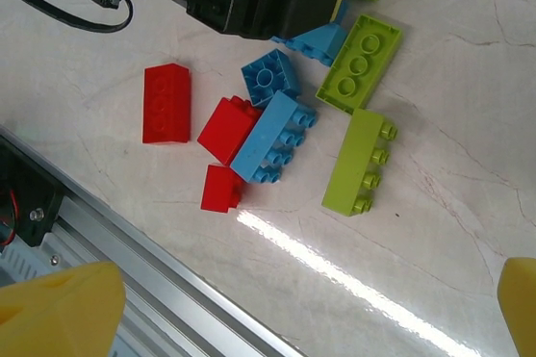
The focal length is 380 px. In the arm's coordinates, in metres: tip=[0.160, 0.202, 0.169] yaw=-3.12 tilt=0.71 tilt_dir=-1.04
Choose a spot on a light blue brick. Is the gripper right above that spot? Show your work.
Light blue brick: pixel (279, 133)
Going straight down, the gripper lands at: (406, 226)
Offset right in the image ≈ -0.074 m
Offset up in the image ≈ 0.060 m
Image right, in the arm's axes = (cos(yaw), sin(yaw)) = (cos(-3.12), sin(-3.12)) = (-1.000, -0.022)
Image up, in the arm's axes = (-sin(yaw), cos(yaw)) = (0.022, -1.000)
Move = offset right × image right + offset up × image up = -0.074 × (-1.000, -0.022) + 0.060 × (0.022, -1.000) = (0.075, -0.058) m
Goal = tip + move = (0.160, 0.202) + (0.075, -0.058) = (0.235, 0.144) m
Distance to move = √(0.075² + (-0.058)²) = 0.095 m
Lined up (within 0.02 m)? 0.095 ≥ 0.02, so no
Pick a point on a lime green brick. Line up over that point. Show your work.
Lime green brick: pixel (364, 152)
Going straight down, the gripper lands at: (406, 226)
Offset right in the image ≈ -0.018 m
Offset up in the image ≈ 0.044 m
Image right, in the arm's axes = (cos(yaw), sin(yaw)) = (cos(-3.12), sin(-3.12)) = (-1.000, -0.022)
Image up, in the arm's axes = (-sin(yaw), cos(yaw)) = (0.022, -1.000)
Move = offset right × image right + offset up × image up = -0.018 × (-1.000, -0.022) + 0.044 × (0.022, -1.000) = (0.019, -0.044) m
Goal = tip + move = (0.160, 0.202) + (0.019, -0.044) = (0.179, 0.158) m
Distance to move = √(0.019² + (-0.044)²) = 0.048 m
Already lined up (within 0.02 m)? 0.048 ≥ 0.02, so no
